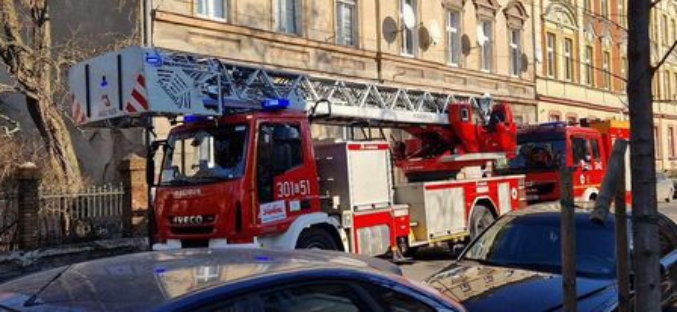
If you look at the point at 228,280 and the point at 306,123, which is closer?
the point at 228,280

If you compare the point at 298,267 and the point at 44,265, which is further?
the point at 44,265

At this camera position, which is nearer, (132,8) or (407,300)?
(407,300)

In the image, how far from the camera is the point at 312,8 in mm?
20606

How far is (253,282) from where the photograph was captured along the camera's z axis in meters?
2.96

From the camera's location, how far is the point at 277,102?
397 inches

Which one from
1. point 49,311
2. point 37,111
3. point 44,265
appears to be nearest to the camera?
point 49,311

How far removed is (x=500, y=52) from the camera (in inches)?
1179

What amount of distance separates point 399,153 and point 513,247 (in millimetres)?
7880

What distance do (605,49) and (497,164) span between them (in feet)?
81.2

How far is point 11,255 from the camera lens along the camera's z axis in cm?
1260

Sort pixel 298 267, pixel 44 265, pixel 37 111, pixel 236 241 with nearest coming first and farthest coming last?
pixel 298 267 < pixel 236 241 < pixel 44 265 < pixel 37 111

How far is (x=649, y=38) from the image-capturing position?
11.4 ft

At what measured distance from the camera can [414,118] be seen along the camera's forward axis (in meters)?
13.5

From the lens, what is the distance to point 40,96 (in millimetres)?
15715

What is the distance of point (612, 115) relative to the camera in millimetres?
39803

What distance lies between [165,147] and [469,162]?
20.5 feet

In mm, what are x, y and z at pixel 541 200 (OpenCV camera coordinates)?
(4538, 995, 16463)

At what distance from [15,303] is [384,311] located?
5.01 feet

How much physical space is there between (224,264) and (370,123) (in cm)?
952

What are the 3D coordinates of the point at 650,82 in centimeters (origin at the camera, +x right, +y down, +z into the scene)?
(149, -35, 349)

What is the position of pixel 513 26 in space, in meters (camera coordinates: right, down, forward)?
(7.32, -5.42, 30.76)

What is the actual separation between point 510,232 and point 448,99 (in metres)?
7.64
